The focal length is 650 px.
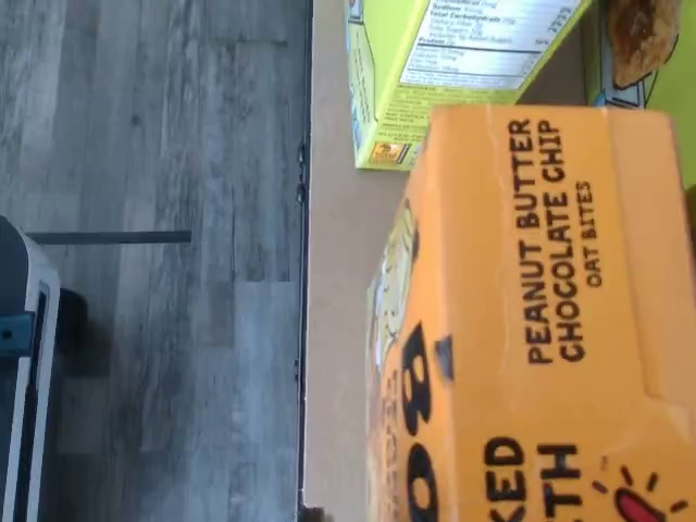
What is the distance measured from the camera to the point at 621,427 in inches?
4.35

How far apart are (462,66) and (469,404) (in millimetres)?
131

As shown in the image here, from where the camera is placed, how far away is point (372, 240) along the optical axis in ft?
0.91

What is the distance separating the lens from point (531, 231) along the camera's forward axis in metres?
0.12

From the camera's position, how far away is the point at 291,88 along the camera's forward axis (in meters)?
1.08

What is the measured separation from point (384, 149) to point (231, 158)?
818 millimetres

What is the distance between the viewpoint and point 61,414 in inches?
36.22

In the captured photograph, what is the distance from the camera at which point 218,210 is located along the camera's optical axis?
1017 millimetres

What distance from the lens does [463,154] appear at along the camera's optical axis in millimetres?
124

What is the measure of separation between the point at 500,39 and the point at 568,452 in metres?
0.13

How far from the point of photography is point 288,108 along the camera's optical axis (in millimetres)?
1074

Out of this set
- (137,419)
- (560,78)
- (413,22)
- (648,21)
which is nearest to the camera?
(413,22)

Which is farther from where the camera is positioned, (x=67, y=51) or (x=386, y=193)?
(x=67, y=51)

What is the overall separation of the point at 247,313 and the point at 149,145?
31.6cm

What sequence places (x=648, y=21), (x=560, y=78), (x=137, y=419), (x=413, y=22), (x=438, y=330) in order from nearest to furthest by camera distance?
(x=438, y=330)
(x=413, y=22)
(x=648, y=21)
(x=560, y=78)
(x=137, y=419)

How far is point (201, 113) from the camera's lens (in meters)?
1.06

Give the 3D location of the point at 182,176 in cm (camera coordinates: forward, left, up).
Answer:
(102.8, 27.4, 15.0)

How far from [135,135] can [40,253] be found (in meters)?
0.40

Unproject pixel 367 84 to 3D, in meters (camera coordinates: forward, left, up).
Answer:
(0.248, -0.004, 0.071)

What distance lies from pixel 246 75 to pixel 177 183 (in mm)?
218

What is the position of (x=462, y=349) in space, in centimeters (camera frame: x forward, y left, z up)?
(11.3, -1.8, -1.3)

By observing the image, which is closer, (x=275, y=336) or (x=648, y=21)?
(x=648, y=21)

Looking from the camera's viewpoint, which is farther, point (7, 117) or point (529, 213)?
point (7, 117)
